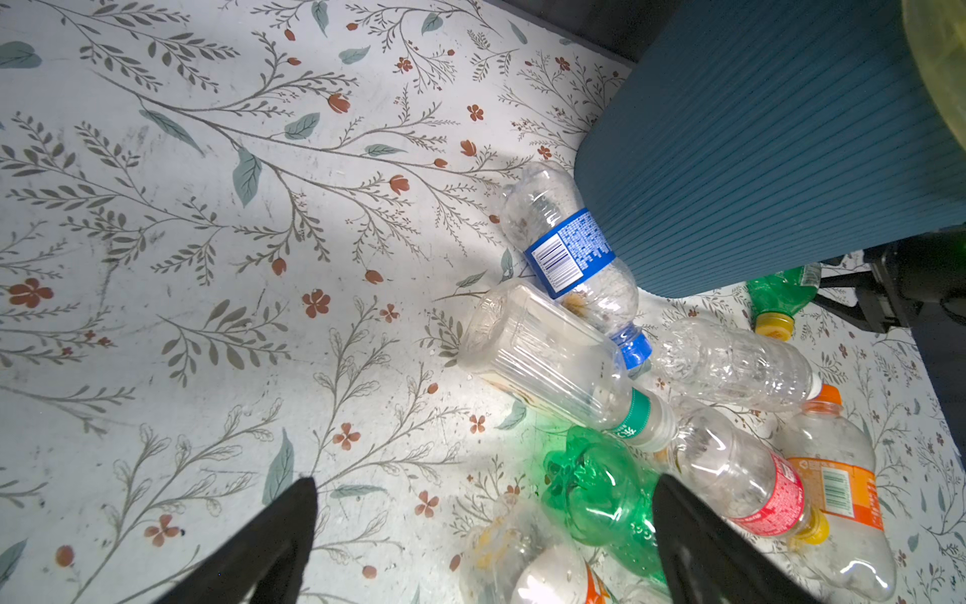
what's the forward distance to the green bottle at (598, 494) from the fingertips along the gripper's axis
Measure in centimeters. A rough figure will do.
approx. 7 cm

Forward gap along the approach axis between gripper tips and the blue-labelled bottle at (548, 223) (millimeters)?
approx. 175 mm

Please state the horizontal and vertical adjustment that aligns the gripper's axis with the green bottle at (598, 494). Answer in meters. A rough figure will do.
right 0.07 m; down 0.09 m

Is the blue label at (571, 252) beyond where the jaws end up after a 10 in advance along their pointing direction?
nope

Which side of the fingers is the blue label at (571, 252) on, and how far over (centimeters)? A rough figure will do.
right 6 cm

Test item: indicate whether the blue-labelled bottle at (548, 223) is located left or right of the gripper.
right

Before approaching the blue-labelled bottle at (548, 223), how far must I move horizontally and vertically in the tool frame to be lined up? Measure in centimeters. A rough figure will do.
right 5 cm; up 3 cm

